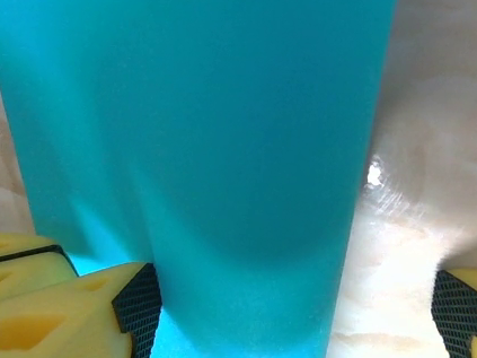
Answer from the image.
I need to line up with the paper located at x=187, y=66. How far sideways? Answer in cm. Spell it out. left: two centimetres
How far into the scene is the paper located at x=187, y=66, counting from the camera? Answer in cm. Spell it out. eight centimetres
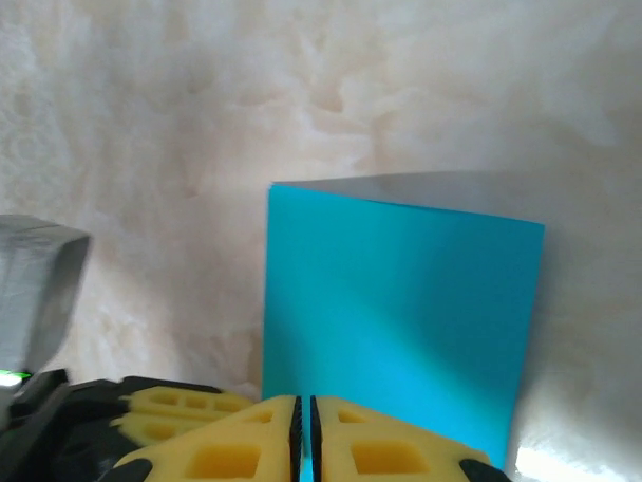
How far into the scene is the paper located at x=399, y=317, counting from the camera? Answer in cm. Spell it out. twelve centimetres
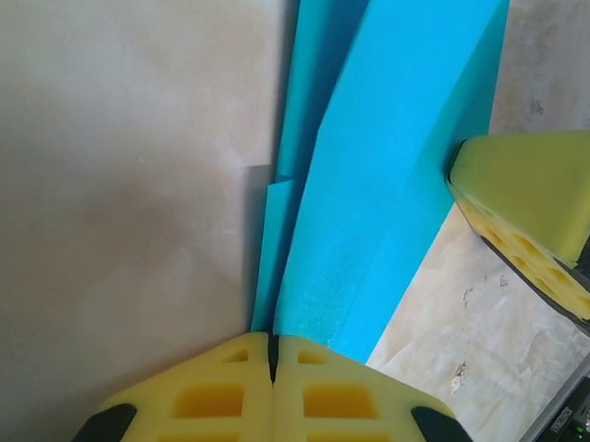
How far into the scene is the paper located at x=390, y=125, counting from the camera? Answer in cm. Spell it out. nine centimetres
